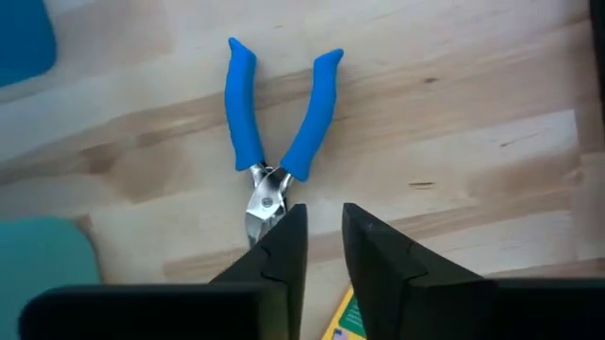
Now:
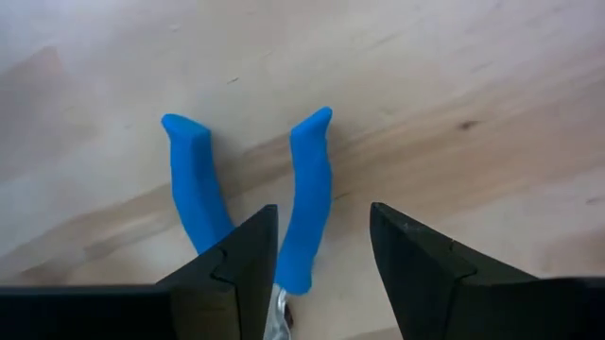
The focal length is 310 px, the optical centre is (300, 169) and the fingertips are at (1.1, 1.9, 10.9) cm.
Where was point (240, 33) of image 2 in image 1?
out of view
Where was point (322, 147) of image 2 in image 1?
[333, 76]
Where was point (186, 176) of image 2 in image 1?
[236, 87]
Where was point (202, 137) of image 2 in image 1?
[252, 59]
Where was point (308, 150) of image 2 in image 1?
[324, 76]
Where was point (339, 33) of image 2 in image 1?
[356, 5]
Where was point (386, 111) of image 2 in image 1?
[379, 63]
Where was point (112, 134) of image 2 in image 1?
[185, 50]
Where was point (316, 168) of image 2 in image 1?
[326, 91]
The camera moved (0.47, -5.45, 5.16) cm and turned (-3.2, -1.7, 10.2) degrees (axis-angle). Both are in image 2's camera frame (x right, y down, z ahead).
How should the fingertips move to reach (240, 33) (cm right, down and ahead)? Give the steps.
In image 1: out of view, so can't triangulate
Depth: about 11.7 cm
Right of the camera = (x - centre x) * depth / focal length = (240 - 300) * 11.7 / 310 = -2.3 cm
Down from the camera = (y - centre y) * depth / focal length = (33 - 169) * 11.7 / 310 = -5.1 cm
From the fingertips = (right, down, depth) - fingertips = (-2.3, -5.1, 11.7) - (1.1, 1.9, 10.9) = (-3.4, -7.0, 0.8) cm
If I closed now, would that point be between the fingertips? no
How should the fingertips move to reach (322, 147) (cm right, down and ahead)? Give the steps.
In image 1: (333, 76)
Lens distortion: small
Corrected for the turn = (333, 76) rotated by (3.2, 1.7, -10.2) degrees = (324, 51)
Parallax in y = 51 - 147 = -96 px
Pixels from centre = 51 - 169 = -118 px
Depth = (focal length * move down - pixels from centre * move ahead) / parallax = (310 * (-5.45) - (-118) * 5.16) / (-96) = (-1689.5 - (-608.88)) / (-96) = -1080.62 / (-96) = 11.3 cm
Right of the camera = (x - centre x) * depth / focal length = (322 - 300) * 11.3 / 310 = 0.8 cm
Down from the camera = (y - centre y) * depth / focal length = (147 - 169) * 11.3 / 310 = -0.8 cm
From the fingertips = (right, down, depth) - fingertips = (0.8, -0.8, 11.3) - (1.1, 1.9, 10.9) = (-0.3, -2.7, 0.4) cm
If I closed now, would that point be between the fingertips? no
